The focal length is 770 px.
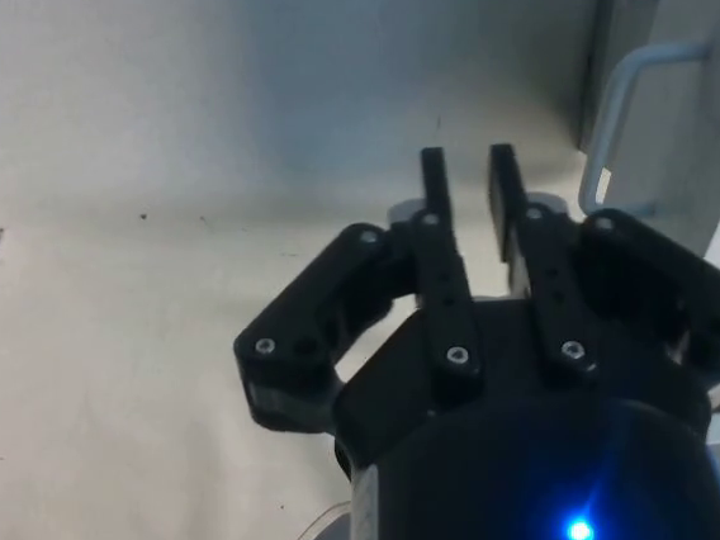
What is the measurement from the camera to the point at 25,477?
484 millimetres

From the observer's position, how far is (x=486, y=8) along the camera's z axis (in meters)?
0.457

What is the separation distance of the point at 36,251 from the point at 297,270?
0.161m

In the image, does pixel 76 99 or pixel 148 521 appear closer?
pixel 76 99

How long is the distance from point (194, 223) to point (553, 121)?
0.262m

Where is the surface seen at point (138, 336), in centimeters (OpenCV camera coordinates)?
(-13.3, 4.0, 46.7)

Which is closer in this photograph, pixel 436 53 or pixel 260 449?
pixel 436 53

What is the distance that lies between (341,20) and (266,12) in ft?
0.144

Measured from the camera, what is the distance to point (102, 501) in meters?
0.531

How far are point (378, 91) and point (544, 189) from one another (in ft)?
0.607

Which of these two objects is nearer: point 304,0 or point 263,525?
point 304,0

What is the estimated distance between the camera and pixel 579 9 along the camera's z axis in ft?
1.622

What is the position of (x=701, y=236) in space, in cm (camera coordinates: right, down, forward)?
(11.3, -1.1, 25.7)

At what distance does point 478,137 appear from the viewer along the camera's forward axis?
1.688 feet

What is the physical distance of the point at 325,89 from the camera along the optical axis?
17.08 inches

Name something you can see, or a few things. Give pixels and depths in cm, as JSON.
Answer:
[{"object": "bent metal handle", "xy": [605, 132], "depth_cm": 25.9}]

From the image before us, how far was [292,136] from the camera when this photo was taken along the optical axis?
17.33 inches

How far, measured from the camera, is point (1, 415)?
44.9 cm
